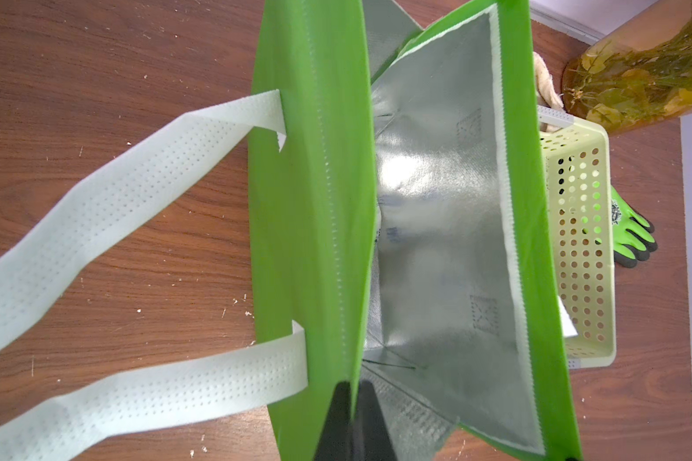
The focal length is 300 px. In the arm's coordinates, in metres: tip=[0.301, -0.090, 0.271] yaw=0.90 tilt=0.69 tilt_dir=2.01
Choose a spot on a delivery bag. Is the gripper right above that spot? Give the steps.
Delivery bag: at (310, 206)
Where the gripper would land: (335, 373)
Gap right in the image ≈ -0.011 m
Gap up in the image ≈ 0.055 m
Image right, in the arm's axes = (cos(yaw), sin(yaw)) = (cos(0.90), sin(0.90)) = (0.622, 0.783)
Image up, in the arm's axes = (-sin(yaw), cos(yaw)) = (-0.783, 0.622)
Move = gap right × image right + gap up × image up = -0.011 × (0.622, 0.783) + 0.055 × (-0.783, 0.622) = (-0.050, 0.026) m
Goal = tip + move = (0.301, -0.090) + (-0.050, 0.026) = (0.251, -0.064) m
Distance to move = √((-0.050)² + 0.026²) = 0.056 m
Lined up (within 0.02 m)? 0.056 ≥ 0.02, so no
